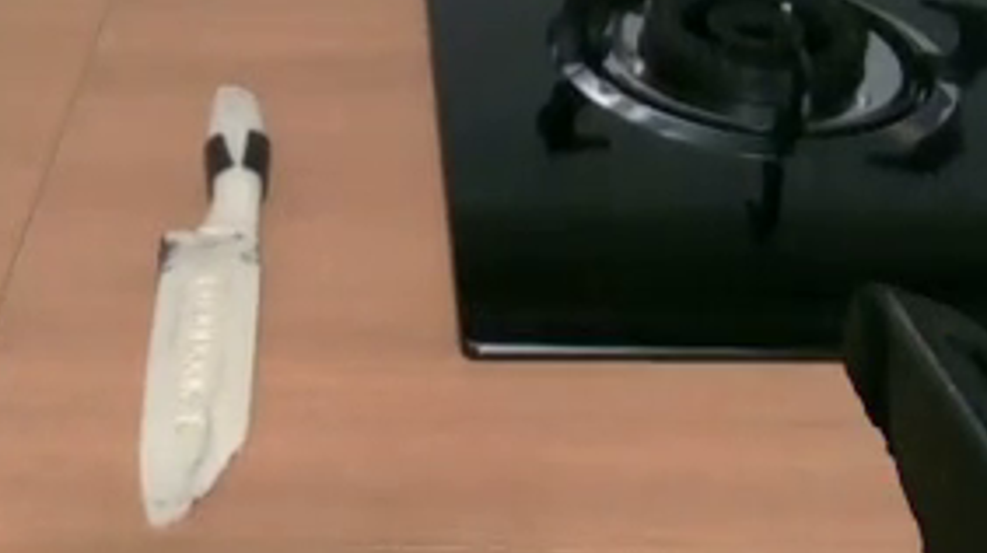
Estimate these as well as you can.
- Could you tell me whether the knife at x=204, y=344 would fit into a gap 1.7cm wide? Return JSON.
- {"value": false}
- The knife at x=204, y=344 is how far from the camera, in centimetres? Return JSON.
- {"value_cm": 43.5}
